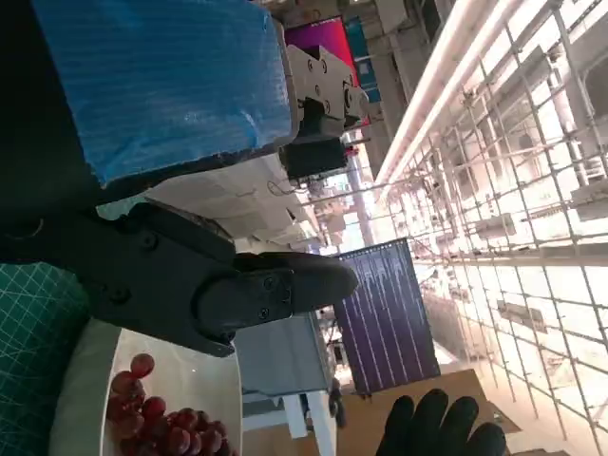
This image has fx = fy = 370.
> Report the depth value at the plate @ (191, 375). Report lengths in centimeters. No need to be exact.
43 centimeters
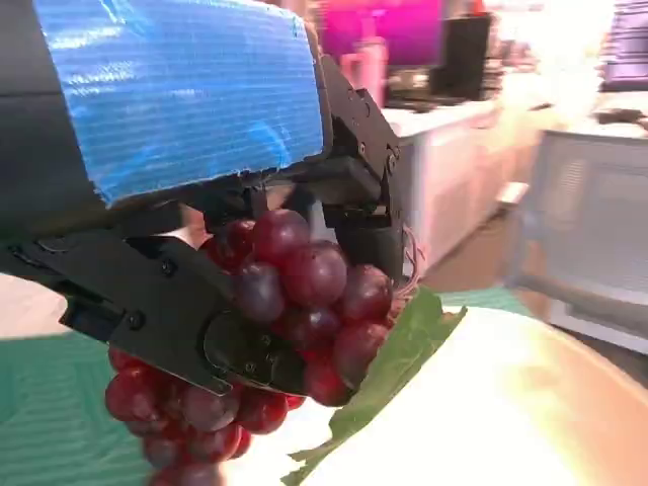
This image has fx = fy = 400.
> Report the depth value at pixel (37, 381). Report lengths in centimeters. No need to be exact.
33 centimeters
